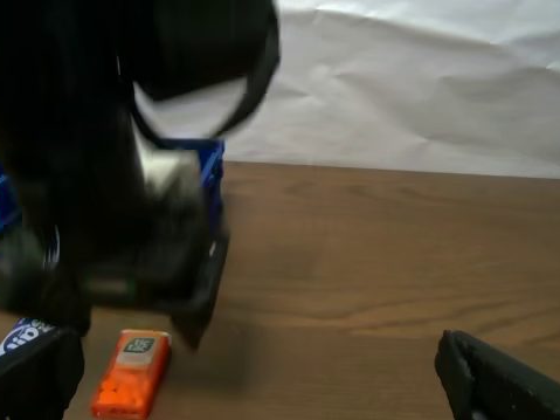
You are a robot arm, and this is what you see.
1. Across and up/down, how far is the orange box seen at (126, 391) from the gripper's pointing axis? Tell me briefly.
You'd move 9.3 cm left and 15.0 cm down.
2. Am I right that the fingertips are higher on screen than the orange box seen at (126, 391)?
Yes.
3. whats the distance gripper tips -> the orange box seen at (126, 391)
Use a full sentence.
The distance from the fingertips to the orange box seen at (126, 391) is 19.9 cm.
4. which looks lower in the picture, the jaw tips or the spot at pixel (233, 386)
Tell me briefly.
In the picture, the spot at pixel (233, 386) appears lower than the jaw tips.
